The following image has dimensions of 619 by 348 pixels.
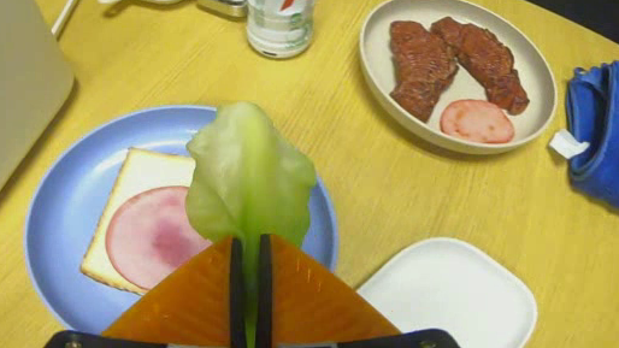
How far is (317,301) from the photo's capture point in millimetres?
108

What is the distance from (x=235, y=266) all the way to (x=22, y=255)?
21.5cm

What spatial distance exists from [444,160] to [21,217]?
339 mm

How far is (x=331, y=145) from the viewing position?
304mm

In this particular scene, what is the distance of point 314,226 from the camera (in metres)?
0.246

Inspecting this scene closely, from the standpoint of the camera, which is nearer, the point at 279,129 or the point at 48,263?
the point at 48,263

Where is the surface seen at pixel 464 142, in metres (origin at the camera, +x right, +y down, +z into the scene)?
(0.117, -0.021, 0.278)

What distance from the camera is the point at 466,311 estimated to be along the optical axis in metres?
0.240

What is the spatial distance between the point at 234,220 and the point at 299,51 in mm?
244

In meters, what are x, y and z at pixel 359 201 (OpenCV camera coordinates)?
(0.036, 0.024, 0.282)

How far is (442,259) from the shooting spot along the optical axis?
25.4 cm

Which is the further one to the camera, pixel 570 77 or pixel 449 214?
pixel 570 77

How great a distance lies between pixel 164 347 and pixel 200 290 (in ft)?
0.116

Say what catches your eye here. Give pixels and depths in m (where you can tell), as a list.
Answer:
- bread [151,170]: 0.251 m
- leafy greens [249,181]
- blue plate [69,202]: 0.238 m

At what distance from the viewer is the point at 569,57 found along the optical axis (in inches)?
14.71

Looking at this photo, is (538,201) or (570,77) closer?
(538,201)

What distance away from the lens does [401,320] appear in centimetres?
23.6

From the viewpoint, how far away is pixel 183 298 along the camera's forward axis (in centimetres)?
10.5
